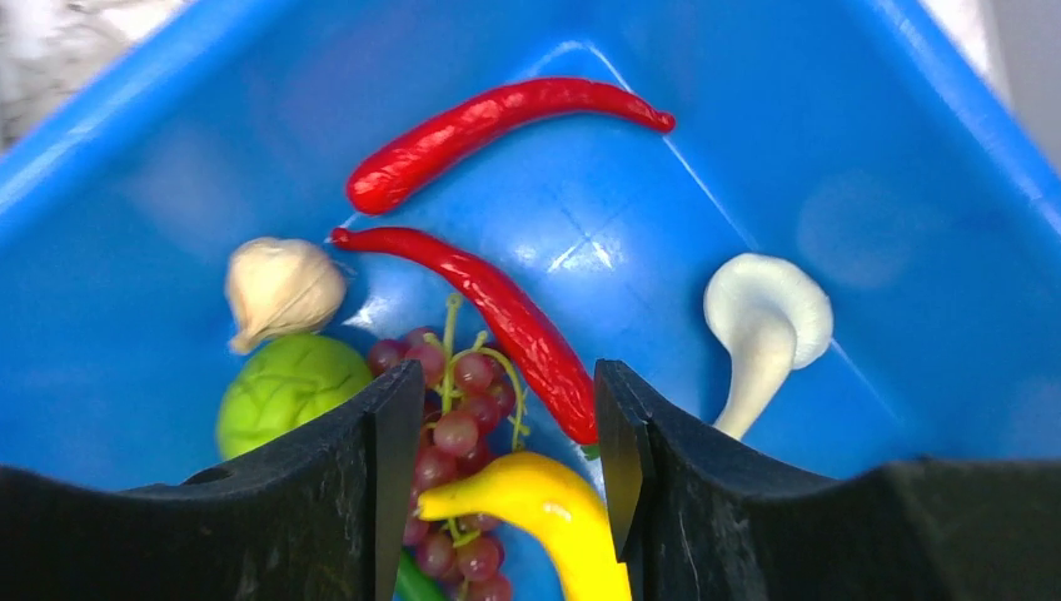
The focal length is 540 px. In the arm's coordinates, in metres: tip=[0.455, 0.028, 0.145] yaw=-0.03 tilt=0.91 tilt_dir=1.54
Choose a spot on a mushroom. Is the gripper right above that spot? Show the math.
Mushroom: pixel (765, 319)
Where the gripper would land: (516, 351)
Error right in the picture ~ 0.115 m
Error up in the picture ~ 0.014 m
Picture right, in the arm's axes = (cos(yaw), sin(yaw)) = (cos(-0.03), sin(-0.03)) = (1.000, -0.030)
Picture up, in the arm's axes = (-sin(yaw), cos(yaw)) = (0.030, 1.000)
Move = error right * picture right + error up * picture up = 0.115 * (1.000, -0.030) + 0.014 * (0.030, 1.000) = (0.115, 0.011) m
New position = tip + move = (0.455, 0.028) + (0.115, 0.011) = (0.570, 0.039) m
Distance to move = sqrt(0.115**2 + 0.011**2) = 0.116 m
Lined up (within 0.02 m)? 0.116 >= 0.02, so no
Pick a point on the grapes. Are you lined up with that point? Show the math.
Grapes: pixel (457, 427)
Where the gripper would land: (516, 351)
Error right in the picture ~ -0.024 m
Error up in the picture ~ -0.030 m
Picture right, in the arm's axes = (cos(yaw), sin(yaw)) = (cos(-0.03), sin(-0.03)) = (1.000, -0.030)
Picture up, in the arm's axes = (-sin(yaw), cos(yaw)) = (0.030, 1.000)
Move = error right * picture right + error up * picture up = -0.024 * (1.000, -0.030) + (-0.030) * (0.030, 1.000) = (-0.025, -0.029) m
New position = tip + move = (0.455, 0.028) + (-0.025, -0.029) = (0.430, -0.001) m
Distance to move = sqrt((-0.025)**2 + (-0.029)**2) = 0.038 m
Lined up (within 0.02 m)? 0.038 >= 0.02, so no
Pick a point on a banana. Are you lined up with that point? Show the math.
Banana: pixel (552, 502)
Where the gripper would land: (516, 351)
Error right in the picture ~ 0.016 m
Error up in the picture ~ -0.063 m
Picture right, in the arm's axes = (cos(yaw), sin(yaw)) = (cos(-0.03), sin(-0.03)) = (1.000, -0.030)
Picture up, in the arm's axes = (-sin(yaw), cos(yaw)) = (0.030, 1.000)
Move = error right * picture right + error up * picture up = 0.016 * (1.000, -0.030) + (-0.063) * (0.030, 1.000) = (0.014, -0.063) m
New position = tip + move = (0.455, 0.028) + (0.014, -0.063) = (0.469, -0.035) m
Distance to move = sqrt(0.014**2 + (-0.063)**2) = 0.065 m
Lined up (within 0.02 m)? 0.065 >= 0.02, so no
